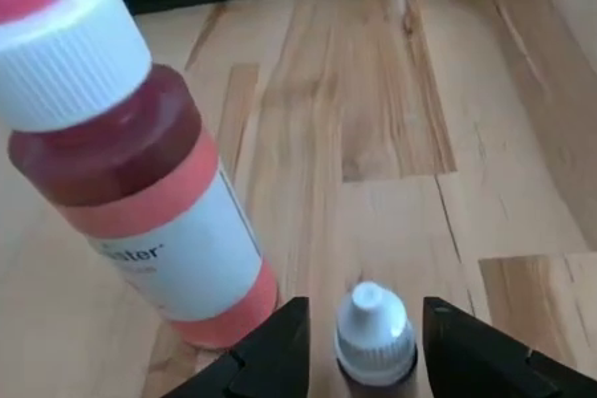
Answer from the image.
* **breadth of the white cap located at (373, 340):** 18 millimeters
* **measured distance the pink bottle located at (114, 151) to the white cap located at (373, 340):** 63 millimeters
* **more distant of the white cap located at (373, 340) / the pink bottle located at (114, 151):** the white cap
